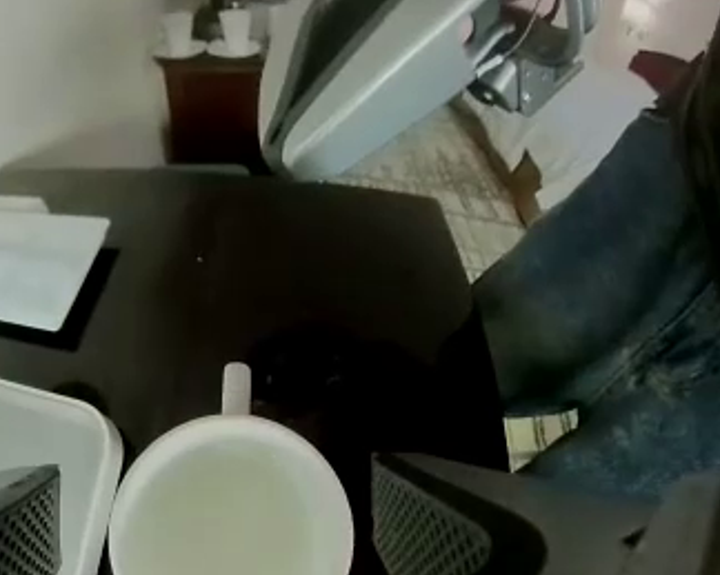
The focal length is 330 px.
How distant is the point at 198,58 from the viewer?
0.74 metres

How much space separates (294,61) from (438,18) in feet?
0.19

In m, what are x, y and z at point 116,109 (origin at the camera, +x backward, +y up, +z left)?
(-0.568, 0.422, 0.505)

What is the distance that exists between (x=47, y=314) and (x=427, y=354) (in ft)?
0.94

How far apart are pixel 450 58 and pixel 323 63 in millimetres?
51

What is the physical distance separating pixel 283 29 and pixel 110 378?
0.23m

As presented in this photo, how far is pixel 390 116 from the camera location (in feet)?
0.37

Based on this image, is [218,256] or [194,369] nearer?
[194,369]

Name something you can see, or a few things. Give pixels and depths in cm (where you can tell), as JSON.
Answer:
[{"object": "dark counter", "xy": [245, 271], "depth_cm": 26.4}, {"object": "white cup", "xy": [227, 538]}]

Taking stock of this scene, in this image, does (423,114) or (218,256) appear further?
(218,256)

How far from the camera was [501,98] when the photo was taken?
159 mm

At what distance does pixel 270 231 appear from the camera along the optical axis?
11.77 inches

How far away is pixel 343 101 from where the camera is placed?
4.09 inches

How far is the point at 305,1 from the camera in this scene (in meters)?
0.13

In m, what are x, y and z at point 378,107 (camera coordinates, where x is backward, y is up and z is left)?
(-0.107, 0.058, -0.009)

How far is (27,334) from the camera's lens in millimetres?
161

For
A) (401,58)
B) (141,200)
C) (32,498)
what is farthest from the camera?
(141,200)

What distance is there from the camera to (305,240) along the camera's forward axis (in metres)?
0.30
